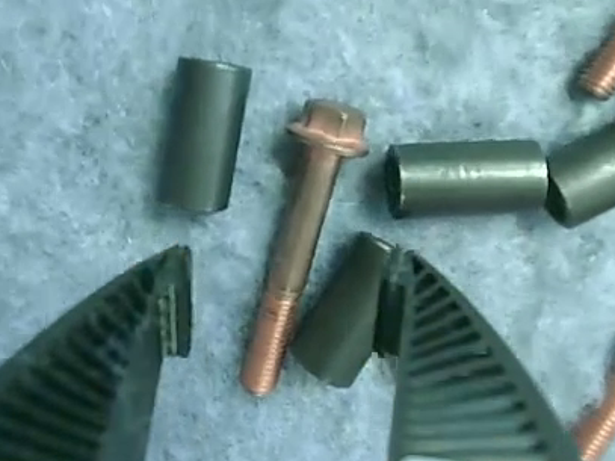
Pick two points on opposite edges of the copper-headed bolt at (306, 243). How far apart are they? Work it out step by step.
Actual size ≈ 6.1 cm
Opposite edges: (289, 341), (333, 103)
Size in the image = √((333 − 289)² + (341 − 103)²) = 242 px
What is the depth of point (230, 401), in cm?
17.7
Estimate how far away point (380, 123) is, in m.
0.168
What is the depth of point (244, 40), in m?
0.166
